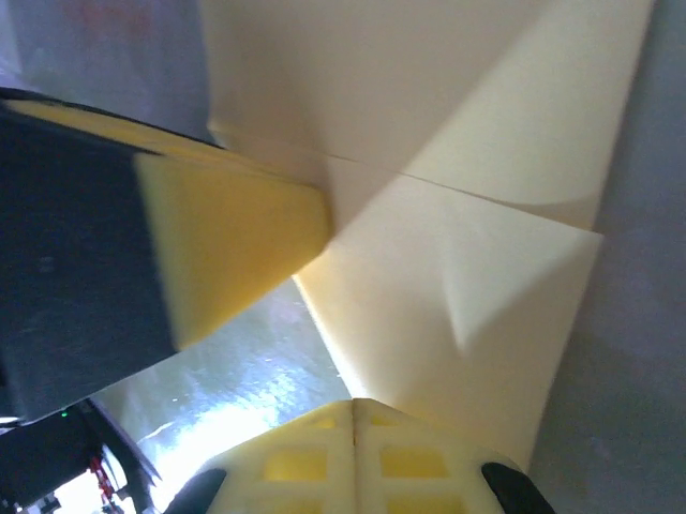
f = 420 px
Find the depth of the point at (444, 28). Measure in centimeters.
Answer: 6.7 centimeters
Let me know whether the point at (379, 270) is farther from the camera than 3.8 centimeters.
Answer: yes
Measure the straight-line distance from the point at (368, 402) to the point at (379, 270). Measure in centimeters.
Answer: 2.8 centimeters
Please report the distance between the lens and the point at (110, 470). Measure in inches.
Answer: 13.3 inches
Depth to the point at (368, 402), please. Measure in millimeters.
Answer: 88 millimeters
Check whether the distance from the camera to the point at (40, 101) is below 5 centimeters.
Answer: no
